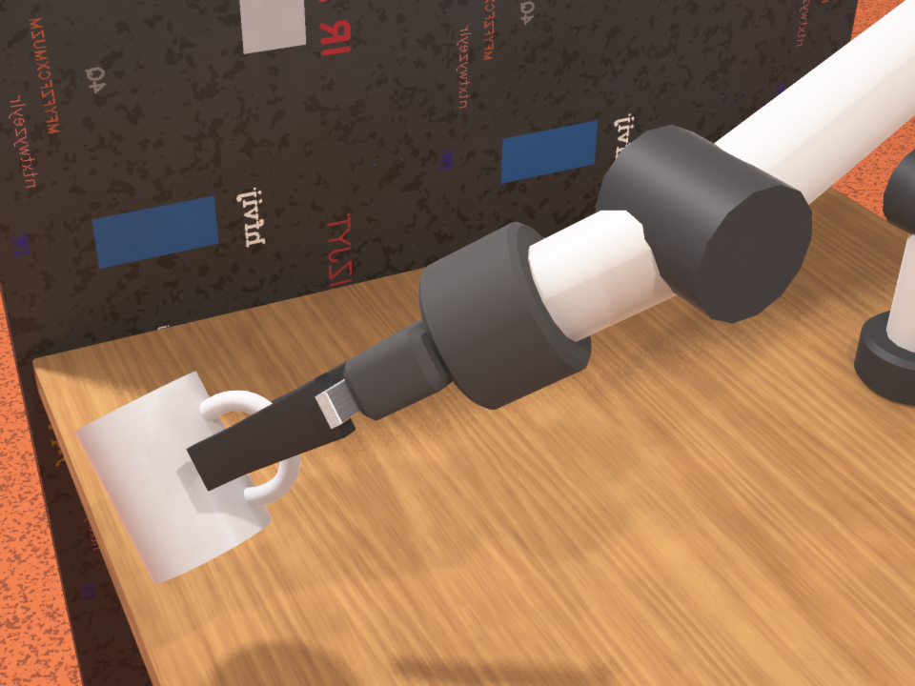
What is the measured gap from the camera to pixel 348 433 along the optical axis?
553 millimetres

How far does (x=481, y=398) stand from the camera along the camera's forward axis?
21.95 inches

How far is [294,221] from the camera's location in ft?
3.181

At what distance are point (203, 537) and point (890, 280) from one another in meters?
0.652

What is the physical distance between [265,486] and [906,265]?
0.482 metres

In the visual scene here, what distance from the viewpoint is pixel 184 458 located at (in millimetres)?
610

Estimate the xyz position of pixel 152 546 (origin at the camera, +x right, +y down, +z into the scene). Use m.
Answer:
(-0.145, 0.096, 0.614)

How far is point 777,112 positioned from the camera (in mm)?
556

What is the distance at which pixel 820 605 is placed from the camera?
734 millimetres

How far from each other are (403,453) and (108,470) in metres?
0.265

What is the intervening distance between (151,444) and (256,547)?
17.9 cm

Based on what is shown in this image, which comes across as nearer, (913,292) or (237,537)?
(237,537)

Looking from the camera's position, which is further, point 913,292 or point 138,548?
point 913,292

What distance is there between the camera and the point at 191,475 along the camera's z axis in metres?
0.610

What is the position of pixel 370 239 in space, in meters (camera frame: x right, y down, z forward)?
(-0.068, -0.081, 1.009)

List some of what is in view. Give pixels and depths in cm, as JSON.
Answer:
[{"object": "mug", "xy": [171, 480], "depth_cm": 60.7}]

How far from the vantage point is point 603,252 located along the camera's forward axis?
20.91 inches

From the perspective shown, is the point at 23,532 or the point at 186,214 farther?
the point at 23,532
